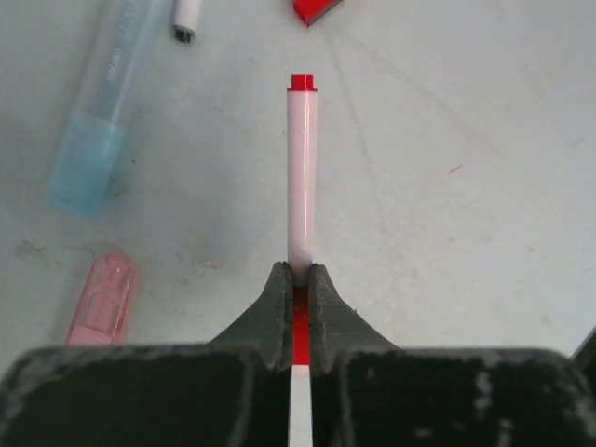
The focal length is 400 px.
The z-distance from the camera to pixel <521, 327> is 0.207 metres.
From the lens, the white marker at <302, 168> is about 0.125 metres away.
Seen from the camera, the tabletop at <491, 140> lies at a depth of 0.194 metres.
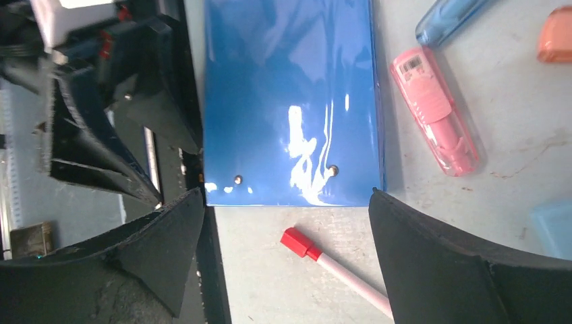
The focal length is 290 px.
The z-distance from the camera to the red-capped marker at <337, 273> is 0.218 metres.
From the lens, the blue folder at <290, 101> is about 0.228 metres away.
Seen from the camera, pixel <282, 29> lies at a depth of 0.235 metres.
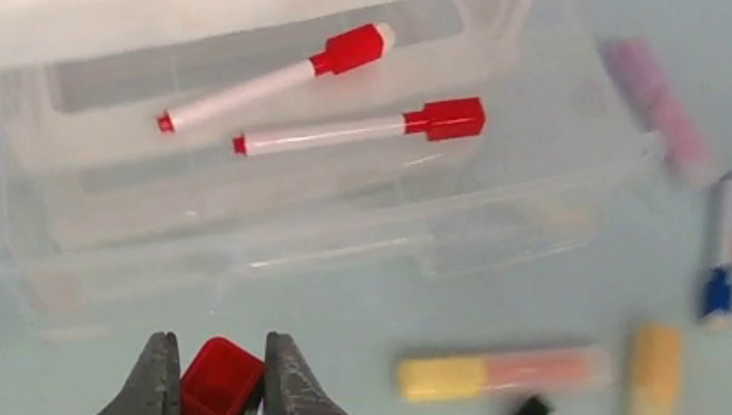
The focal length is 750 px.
The z-distance from the camera to the marker at <222, 384> is 0.121 metres.
From the lens, pixel <279, 326> is about 0.426 metres away.
Seen from the camera, pixel <544, 128> lies at a depth of 0.525 metres.
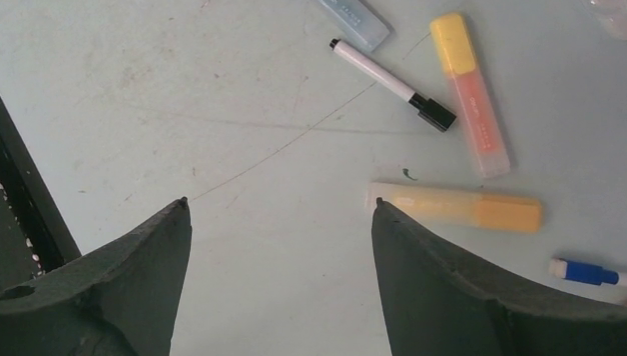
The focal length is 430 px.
The z-distance from the camera to pixel <138, 182> is 0.331 metres.
From the lens, the black-capped white marker at <393, 86> is about 0.310 metres away.
Seen from the camera, the yellow highlighter at <457, 211> lies at a depth of 0.300 metres.
